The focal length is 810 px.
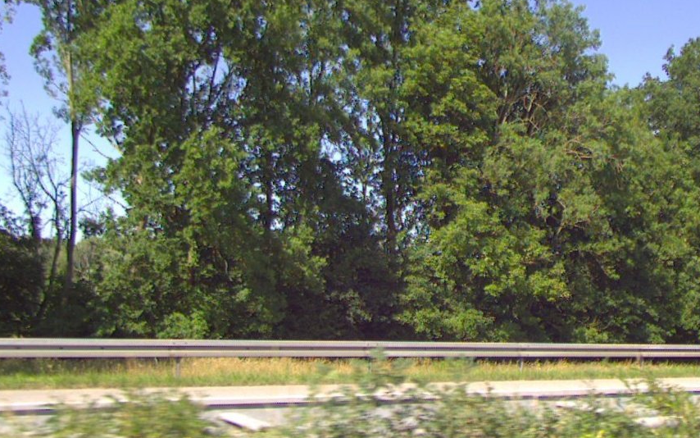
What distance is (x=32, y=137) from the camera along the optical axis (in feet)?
163

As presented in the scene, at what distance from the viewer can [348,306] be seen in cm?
4178

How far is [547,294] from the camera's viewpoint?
52919mm

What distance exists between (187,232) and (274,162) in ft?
18.6

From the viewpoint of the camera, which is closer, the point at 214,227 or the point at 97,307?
the point at 214,227

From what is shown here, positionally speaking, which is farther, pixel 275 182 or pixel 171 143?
pixel 275 182

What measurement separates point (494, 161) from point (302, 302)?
42.2 feet

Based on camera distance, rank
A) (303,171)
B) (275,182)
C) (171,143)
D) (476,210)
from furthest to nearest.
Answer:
(275,182) > (476,210) > (303,171) > (171,143)

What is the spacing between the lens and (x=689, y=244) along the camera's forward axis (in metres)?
55.0

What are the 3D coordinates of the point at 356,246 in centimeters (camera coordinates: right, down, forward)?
(43, 143, 4340)

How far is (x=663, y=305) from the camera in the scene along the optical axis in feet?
174

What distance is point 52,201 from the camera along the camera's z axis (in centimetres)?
4793

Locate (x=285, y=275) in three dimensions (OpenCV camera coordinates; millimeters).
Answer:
(-3602, 3092, 46000)

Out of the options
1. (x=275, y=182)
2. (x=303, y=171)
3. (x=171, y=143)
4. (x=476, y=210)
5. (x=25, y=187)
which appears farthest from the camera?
(x=275, y=182)

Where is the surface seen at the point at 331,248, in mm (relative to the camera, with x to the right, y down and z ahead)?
(-1117, 1837, 50826)

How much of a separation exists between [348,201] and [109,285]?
13.3 m

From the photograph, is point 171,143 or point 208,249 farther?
point 208,249

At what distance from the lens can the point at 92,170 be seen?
132ft

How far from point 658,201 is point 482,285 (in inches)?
928

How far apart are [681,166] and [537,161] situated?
17.7 m

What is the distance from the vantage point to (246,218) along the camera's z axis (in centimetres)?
3633

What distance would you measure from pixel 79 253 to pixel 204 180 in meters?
16.0

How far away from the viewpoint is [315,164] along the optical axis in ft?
137
